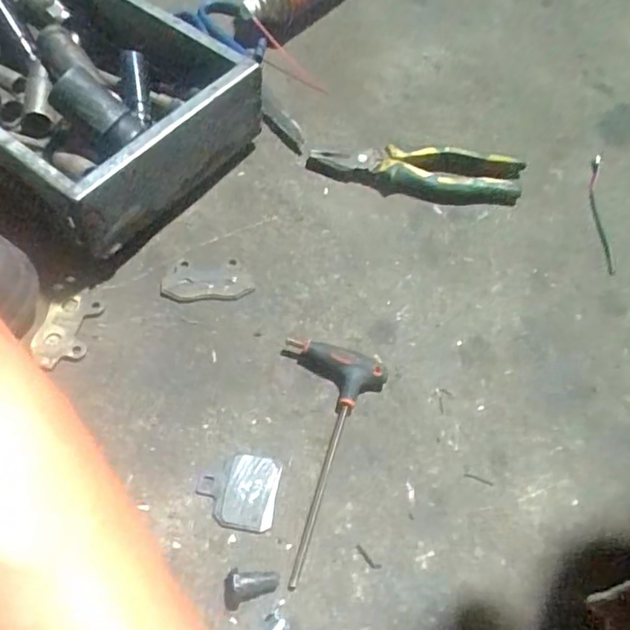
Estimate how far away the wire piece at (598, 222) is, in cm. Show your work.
Edges: (595, 155), (609, 274)
Actual size across the view ≈ 11.3 cm
Apparent size = √((609 - 595)² + (274 - 155)²) = 120 px
Focal length ≈ 560 px
Distance from the camera = focal length · actual size / apparent size = 560 · 11.3 / 120 = 52.7 cm
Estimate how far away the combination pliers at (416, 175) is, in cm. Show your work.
Edges: (309, 154), (521, 188)
Actual size across the view ≈ 20.2 cm
Apparent size = √((521 - 309)² + (188 - 154)²) = 215 px
Distance from the camera = focal length · actual size / apparent size = 560 · 20.2 / 215 = 52.6 cm
